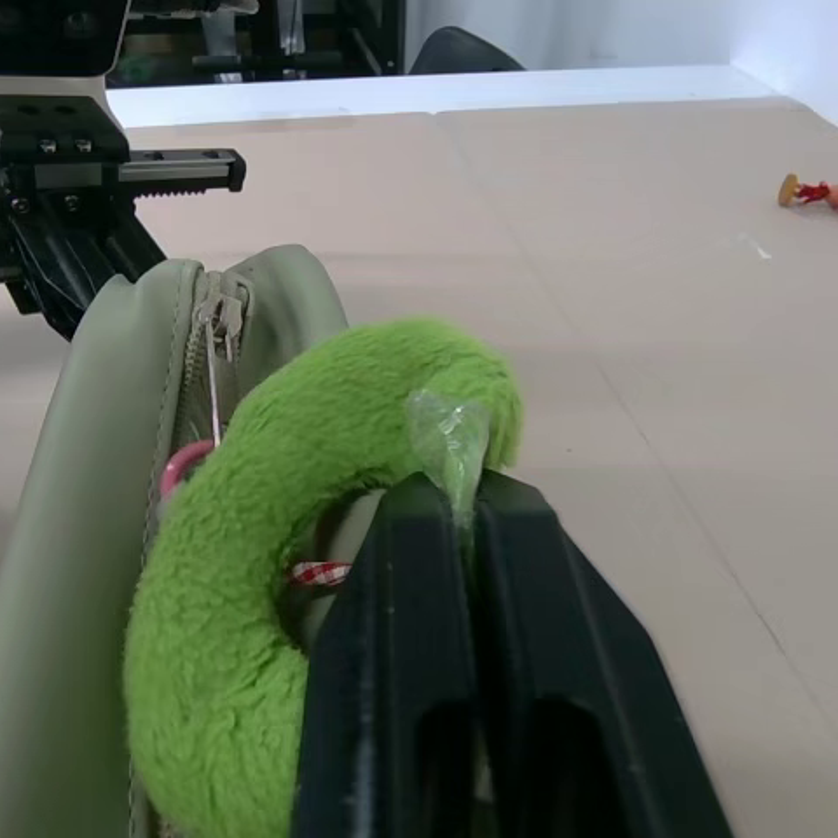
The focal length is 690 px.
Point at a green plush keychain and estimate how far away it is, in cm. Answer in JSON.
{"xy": [213, 676], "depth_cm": 8.4}
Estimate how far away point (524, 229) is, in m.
0.488
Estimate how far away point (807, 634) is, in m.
0.262
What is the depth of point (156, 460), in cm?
11.9
